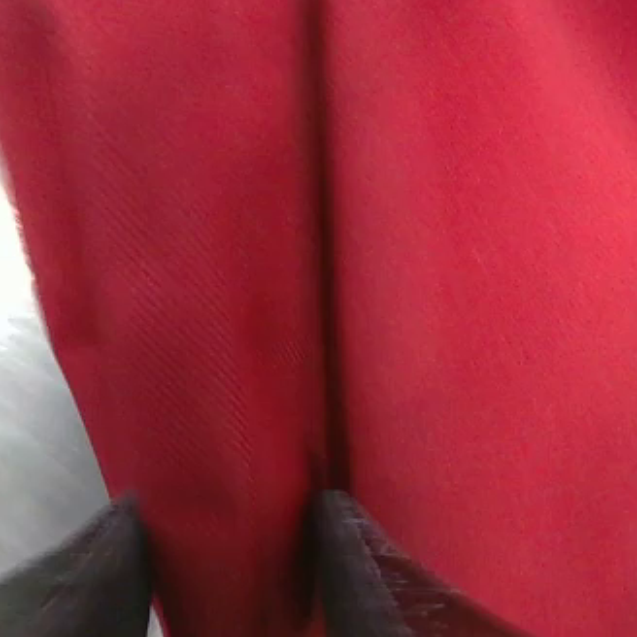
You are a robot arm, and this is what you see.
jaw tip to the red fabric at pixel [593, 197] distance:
0.097 m
